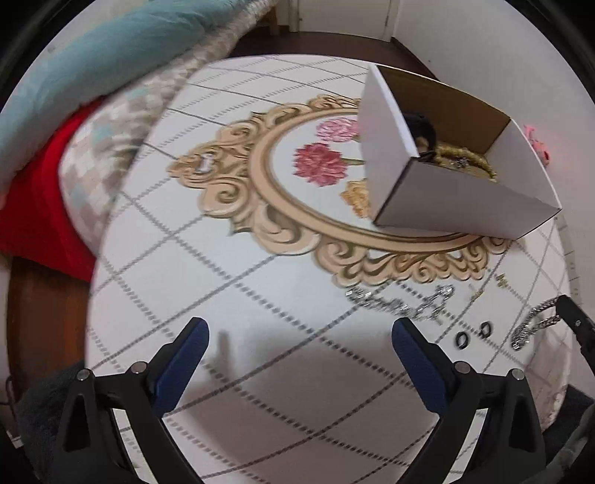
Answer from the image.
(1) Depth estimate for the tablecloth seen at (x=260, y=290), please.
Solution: 142 millimeters
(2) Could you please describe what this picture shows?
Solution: A gripper with two dark fingers is over a table with a patterned white surface, on which there are an open white box, some chains and a few small dark rings, with bedding in the background.
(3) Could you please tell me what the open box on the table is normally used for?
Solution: Holding or storing items
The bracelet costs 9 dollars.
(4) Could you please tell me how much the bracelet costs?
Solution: The bracelet costs 9 dollars.
